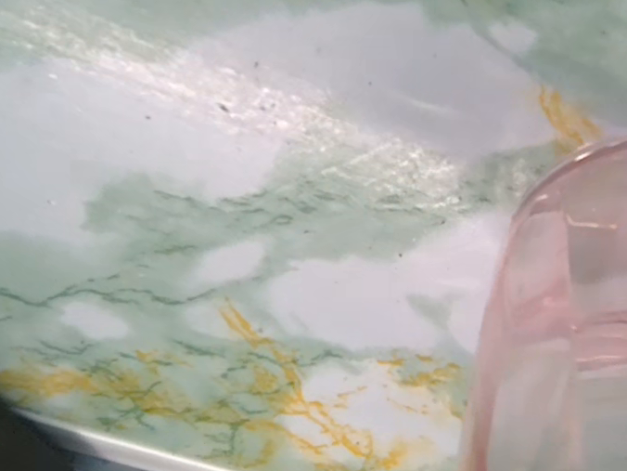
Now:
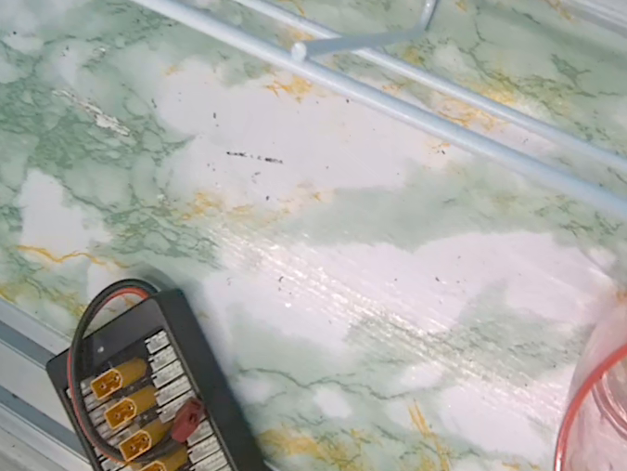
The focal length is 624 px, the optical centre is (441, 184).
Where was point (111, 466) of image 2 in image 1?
out of view
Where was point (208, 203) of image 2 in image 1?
out of view
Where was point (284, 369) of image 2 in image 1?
out of view
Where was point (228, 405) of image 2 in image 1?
out of view
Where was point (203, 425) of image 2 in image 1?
out of view
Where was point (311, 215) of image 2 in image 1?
out of view
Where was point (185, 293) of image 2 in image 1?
out of view
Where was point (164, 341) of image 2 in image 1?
out of view
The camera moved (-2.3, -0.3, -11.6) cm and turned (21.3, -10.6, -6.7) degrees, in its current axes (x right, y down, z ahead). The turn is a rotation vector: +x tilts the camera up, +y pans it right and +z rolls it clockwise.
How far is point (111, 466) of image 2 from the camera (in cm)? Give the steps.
In image 1: out of view, so can't triangulate
Depth by eye ≈ 28.3 cm
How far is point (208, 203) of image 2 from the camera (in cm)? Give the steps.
In image 1: out of view, so can't triangulate
Depth by eye ≈ 28.6 cm
